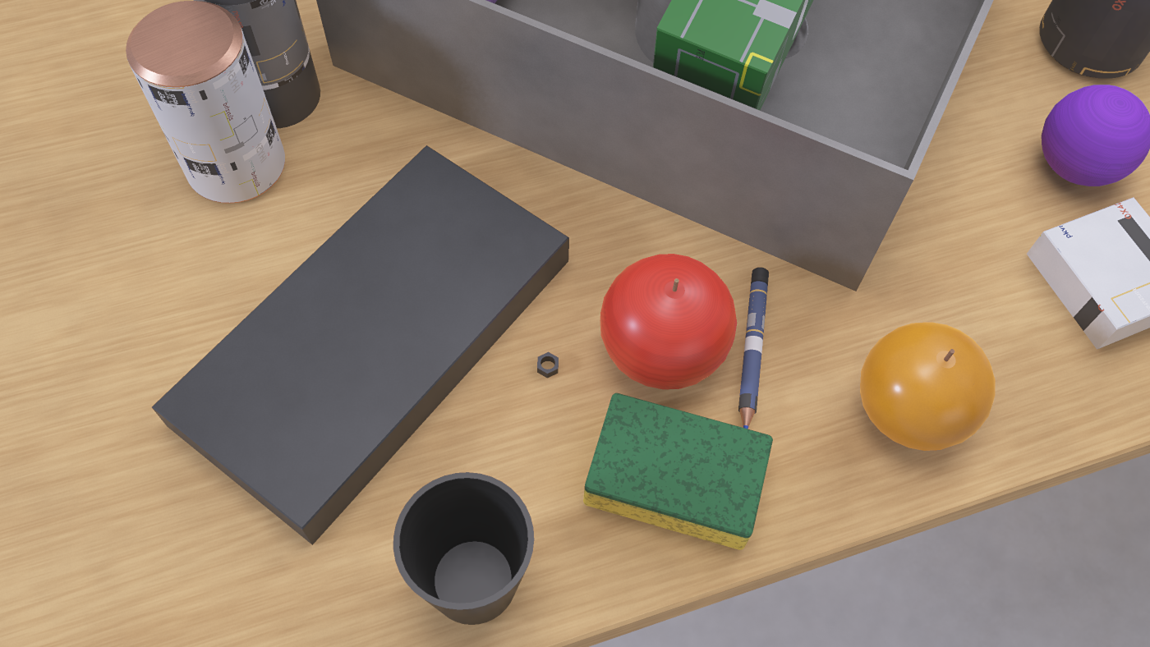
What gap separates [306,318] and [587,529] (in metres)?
0.207

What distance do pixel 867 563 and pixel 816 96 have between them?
0.712m

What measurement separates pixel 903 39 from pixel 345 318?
1.509 feet

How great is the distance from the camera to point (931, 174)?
721mm

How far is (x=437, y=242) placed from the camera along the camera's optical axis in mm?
650

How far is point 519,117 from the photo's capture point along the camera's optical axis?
697 mm

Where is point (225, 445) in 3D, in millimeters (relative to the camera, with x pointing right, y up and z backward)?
(-194, -68, -582)

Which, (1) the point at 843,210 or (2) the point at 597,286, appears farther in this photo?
(2) the point at 597,286

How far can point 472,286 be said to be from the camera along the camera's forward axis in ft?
2.084

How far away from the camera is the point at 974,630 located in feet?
4.042

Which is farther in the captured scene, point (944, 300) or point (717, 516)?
point (944, 300)

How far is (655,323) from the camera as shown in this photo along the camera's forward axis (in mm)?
581

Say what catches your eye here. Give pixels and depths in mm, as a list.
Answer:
- sponge (678,471): 582 mm

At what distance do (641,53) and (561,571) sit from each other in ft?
1.261

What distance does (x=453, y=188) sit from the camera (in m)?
0.670

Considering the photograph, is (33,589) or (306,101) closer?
(33,589)

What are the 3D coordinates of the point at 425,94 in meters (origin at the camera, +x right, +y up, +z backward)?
(-0.104, 0.159, -0.729)

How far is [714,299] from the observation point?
1.937 ft
